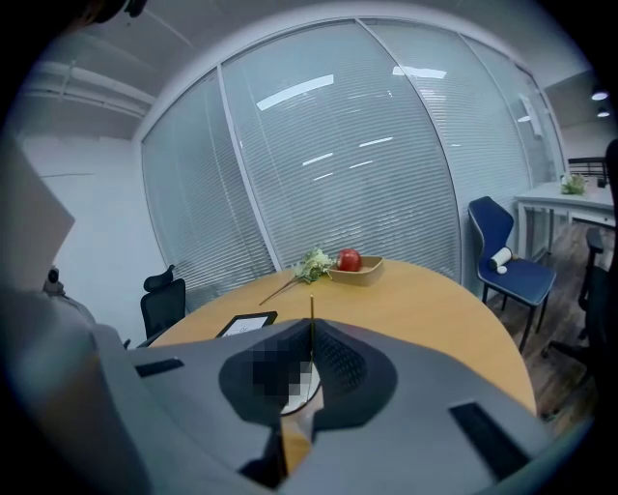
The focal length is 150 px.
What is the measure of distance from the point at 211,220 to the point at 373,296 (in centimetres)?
99.6

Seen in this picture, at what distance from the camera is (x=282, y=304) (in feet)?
1.412

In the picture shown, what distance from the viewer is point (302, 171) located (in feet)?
2.274

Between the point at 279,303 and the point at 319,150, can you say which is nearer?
the point at 279,303

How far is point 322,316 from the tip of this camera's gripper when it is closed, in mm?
240

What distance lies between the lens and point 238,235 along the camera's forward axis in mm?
839

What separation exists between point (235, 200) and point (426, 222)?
1.084 m

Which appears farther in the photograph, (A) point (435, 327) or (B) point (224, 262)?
(B) point (224, 262)

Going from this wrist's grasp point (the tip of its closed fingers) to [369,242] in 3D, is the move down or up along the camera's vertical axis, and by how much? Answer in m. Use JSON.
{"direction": "up", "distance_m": 0.084}

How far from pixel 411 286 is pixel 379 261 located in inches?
5.45

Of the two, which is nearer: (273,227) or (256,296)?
(256,296)

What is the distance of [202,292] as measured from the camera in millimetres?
1011

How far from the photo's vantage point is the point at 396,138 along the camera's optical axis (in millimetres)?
579

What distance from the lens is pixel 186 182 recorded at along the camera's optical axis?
801mm

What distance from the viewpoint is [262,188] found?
742 millimetres

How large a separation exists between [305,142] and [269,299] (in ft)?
2.453

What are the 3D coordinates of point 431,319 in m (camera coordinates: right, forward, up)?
(0.206, 0.195, -0.123)

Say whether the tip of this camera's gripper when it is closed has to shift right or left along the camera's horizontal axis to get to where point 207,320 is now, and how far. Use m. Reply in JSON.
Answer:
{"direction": "left", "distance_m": 0.382}

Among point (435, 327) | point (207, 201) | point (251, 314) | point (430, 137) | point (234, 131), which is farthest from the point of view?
point (207, 201)

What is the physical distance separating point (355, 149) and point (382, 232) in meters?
0.442

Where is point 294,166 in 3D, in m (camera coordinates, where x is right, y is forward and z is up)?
(-0.089, 0.693, 0.419)

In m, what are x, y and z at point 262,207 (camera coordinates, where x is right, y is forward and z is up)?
(-0.272, 0.770, 0.225)

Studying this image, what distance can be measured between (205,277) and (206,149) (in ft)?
3.013

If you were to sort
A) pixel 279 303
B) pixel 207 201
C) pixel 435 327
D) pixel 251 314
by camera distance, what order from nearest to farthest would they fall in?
pixel 435 327, pixel 251 314, pixel 279 303, pixel 207 201

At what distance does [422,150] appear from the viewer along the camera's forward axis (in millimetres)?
568

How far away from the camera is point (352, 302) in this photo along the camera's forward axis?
335 millimetres

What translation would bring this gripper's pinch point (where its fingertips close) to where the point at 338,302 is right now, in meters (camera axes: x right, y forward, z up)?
(0.076, 0.249, -0.084)
